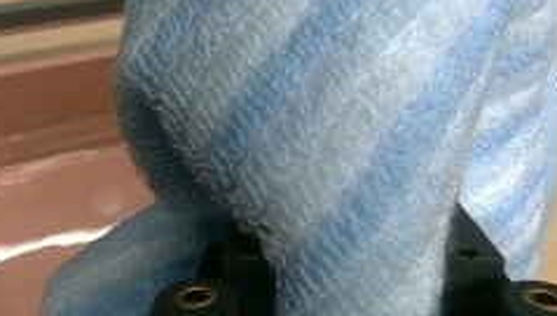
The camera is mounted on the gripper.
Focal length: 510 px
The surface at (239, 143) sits 79mm from the camera.
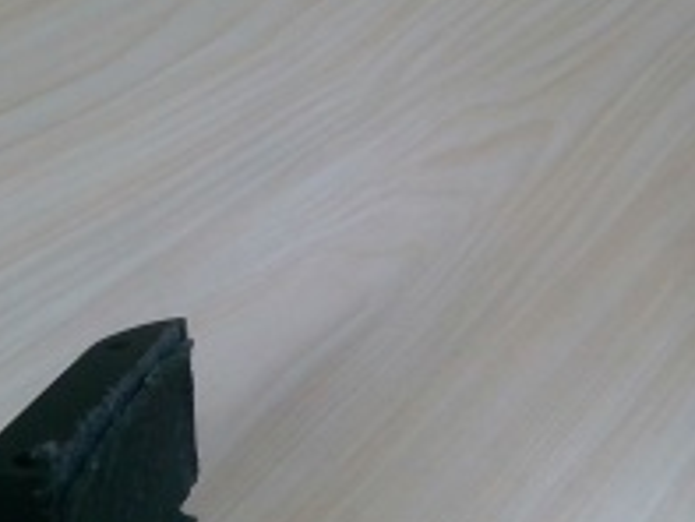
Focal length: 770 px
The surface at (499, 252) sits 298mm from the camera.
